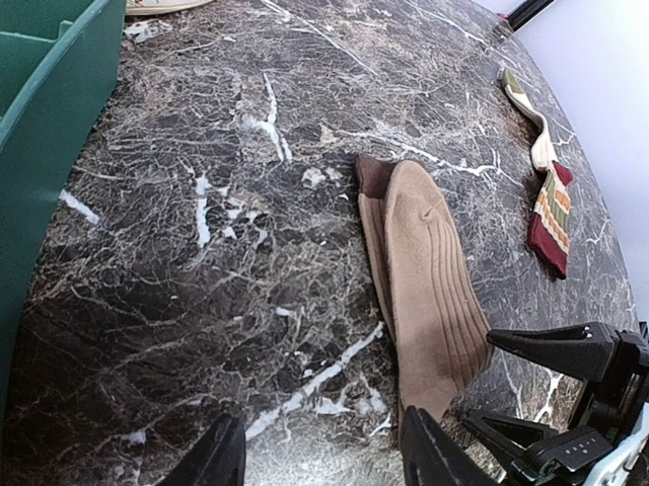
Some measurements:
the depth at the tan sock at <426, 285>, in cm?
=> approx. 20.7 cm
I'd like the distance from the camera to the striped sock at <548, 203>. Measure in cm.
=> approx. 32.0 cm
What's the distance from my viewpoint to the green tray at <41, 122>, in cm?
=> approx. 8.5 cm
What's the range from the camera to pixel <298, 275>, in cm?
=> approx. 18.3 cm
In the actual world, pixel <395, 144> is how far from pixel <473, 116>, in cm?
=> approx. 14.0 cm
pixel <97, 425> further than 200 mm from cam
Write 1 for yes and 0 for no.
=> 0
